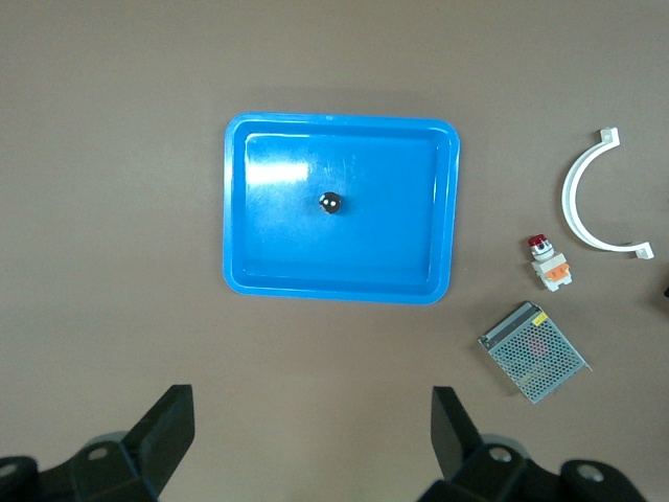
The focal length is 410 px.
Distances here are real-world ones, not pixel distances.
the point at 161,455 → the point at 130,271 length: 58.2cm
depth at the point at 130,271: 63.6cm
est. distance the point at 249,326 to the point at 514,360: 40.6cm
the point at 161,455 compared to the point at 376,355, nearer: the point at 161,455
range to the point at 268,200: 61.4cm
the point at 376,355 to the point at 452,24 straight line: 50.2cm
